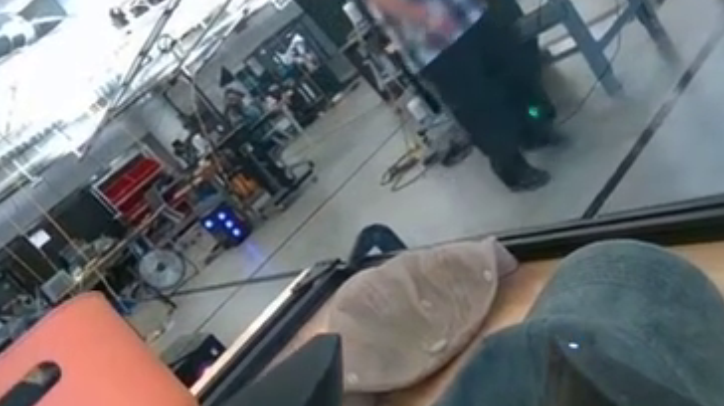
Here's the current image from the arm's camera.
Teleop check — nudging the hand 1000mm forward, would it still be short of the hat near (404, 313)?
No
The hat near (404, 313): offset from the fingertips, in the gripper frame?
Left 1mm, down 177mm, forward 400mm
